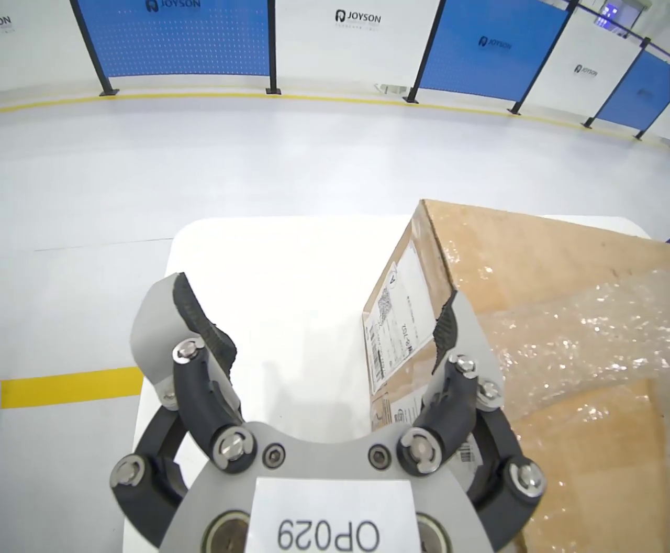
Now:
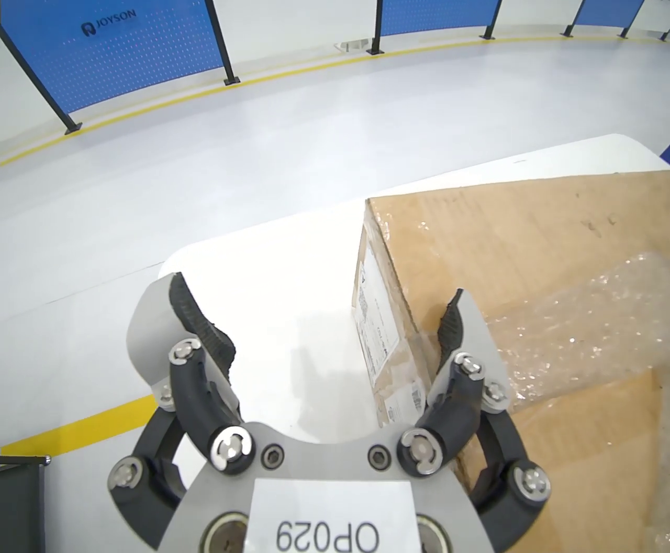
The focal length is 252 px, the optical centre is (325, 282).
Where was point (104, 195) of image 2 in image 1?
[123, 162]
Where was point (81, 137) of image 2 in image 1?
[115, 102]
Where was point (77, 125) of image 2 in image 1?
[114, 91]
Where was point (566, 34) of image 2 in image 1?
[586, 125]
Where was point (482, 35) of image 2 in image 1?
[510, 109]
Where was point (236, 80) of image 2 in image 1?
[278, 92]
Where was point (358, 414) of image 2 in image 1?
[352, 418]
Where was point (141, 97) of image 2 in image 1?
[184, 82]
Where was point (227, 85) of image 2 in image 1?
[268, 94]
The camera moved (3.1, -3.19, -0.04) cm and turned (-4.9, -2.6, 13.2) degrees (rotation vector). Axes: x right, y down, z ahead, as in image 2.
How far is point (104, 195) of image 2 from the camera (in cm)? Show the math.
In image 1: (123, 162)
Lens distortion: too large to triangulate
Depth ≈ 145.3 cm
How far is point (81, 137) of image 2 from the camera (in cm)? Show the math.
In image 1: (115, 102)
Lens distortion: too large to triangulate
Depth ≈ 183.8 cm
